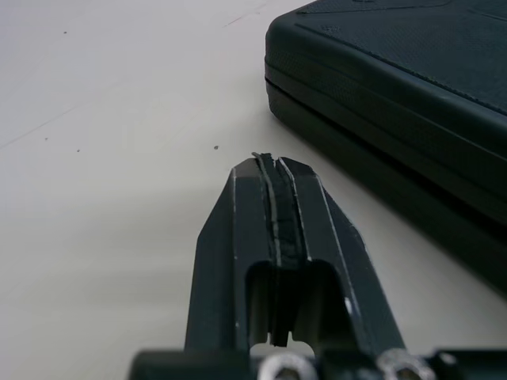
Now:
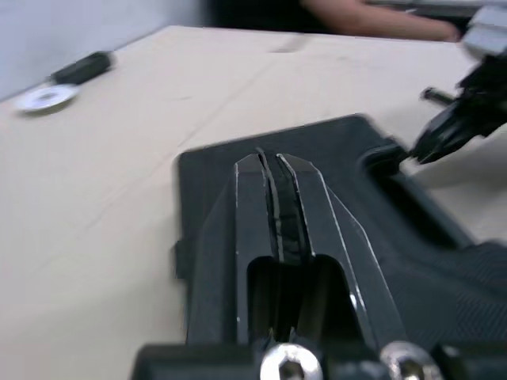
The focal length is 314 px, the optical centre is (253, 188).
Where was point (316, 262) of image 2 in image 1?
on the gripper
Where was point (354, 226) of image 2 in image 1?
on the gripper
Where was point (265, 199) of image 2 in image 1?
on the gripper
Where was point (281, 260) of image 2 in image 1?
on the gripper
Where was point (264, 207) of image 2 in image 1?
on the gripper
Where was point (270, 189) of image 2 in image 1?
on the gripper
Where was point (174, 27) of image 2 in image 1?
out of view
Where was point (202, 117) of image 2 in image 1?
out of view
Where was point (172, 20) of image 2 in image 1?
out of view
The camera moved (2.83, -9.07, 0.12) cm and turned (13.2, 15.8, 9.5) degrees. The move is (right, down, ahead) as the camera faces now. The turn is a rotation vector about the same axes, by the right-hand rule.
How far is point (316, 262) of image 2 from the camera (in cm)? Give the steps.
In image 1: it moves with the camera, so can't triangulate
Depth: about 5.9 cm
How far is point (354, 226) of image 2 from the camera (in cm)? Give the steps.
In image 1: it moves with the camera, so can't triangulate
Depth: about 6.3 cm
